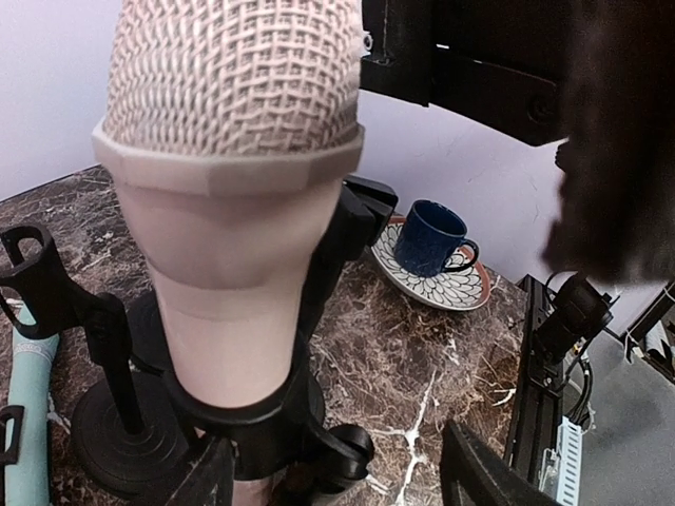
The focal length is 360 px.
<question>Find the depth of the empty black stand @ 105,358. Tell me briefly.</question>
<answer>The empty black stand @ 105,358 has a depth from the camera of 15.4 cm.</answer>
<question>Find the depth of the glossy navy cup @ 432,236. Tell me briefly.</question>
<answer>The glossy navy cup @ 432,236 has a depth from the camera of 47.7 cm.</answer>
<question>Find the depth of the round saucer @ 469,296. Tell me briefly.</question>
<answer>The round saucer @ 469,296 has a depth from the camera of 51.2 cm.</answer>
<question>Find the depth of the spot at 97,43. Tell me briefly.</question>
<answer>The spot at 97,43 has a depth from the camera of 40.2 cm.</answer>
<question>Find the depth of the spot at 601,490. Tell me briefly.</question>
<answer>The spot at 601,490 has a depth from the camera of 29.9 cm.</answer>
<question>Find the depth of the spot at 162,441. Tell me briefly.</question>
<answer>The spot at 162,441 has a depth from the camera of 23.1 cm.</answer>
